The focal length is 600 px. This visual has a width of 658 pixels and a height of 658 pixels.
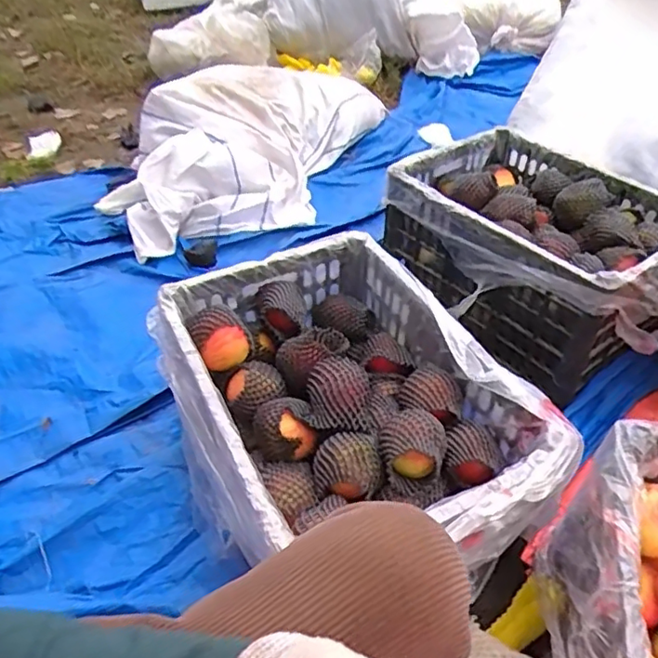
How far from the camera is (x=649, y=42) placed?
143.2cm

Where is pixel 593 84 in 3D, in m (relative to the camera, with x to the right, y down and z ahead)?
(0.621, -0.576, 1.399)

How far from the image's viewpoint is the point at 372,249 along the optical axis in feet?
3.091

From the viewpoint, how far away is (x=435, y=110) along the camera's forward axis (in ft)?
6.993

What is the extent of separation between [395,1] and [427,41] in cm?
21.2

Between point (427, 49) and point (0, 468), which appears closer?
point (0, 468)

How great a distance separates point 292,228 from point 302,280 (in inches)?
22.38

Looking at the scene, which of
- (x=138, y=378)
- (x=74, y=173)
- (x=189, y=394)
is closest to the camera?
(x=189, y=394)

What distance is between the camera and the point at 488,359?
0.769 metres

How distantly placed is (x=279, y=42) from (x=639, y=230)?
5.144ft

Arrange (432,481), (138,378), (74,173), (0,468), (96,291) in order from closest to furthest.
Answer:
1. (432,481)
2. (0,468)
3. (138,378)
4. (96,291)
5. (74,173)

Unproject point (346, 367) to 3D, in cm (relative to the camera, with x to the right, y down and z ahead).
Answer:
(2.2, 4.9, 76.0)

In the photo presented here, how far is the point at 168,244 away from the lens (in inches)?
56.72

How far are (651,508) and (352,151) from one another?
135.3 cm

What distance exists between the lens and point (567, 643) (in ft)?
2.005

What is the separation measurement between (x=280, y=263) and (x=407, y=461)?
0.382 m

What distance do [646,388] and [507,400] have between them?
530 millimetres

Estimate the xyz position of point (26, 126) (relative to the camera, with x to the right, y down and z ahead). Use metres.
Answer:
(-1.102, -0.736, 2.168)

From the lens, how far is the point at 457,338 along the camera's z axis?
0.784m

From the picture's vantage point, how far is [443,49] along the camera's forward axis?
7.315 ft

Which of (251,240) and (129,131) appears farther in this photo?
(129,131)

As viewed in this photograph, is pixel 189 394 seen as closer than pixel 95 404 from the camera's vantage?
Yes

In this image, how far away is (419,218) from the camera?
3.750 feet
